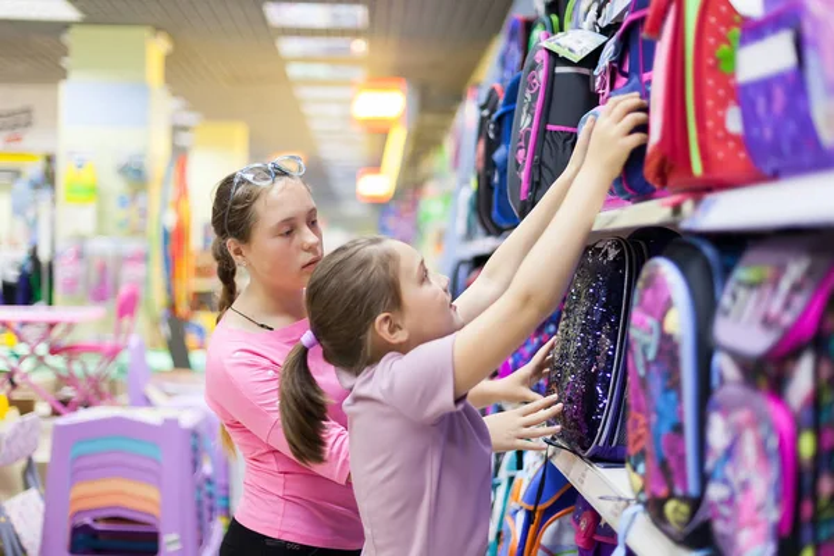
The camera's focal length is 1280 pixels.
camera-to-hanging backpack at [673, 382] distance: 1.6 meters
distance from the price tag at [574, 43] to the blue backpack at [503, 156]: 0.6 meters
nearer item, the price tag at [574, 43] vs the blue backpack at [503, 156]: the price tag
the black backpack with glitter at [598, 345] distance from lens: 2.0 meters
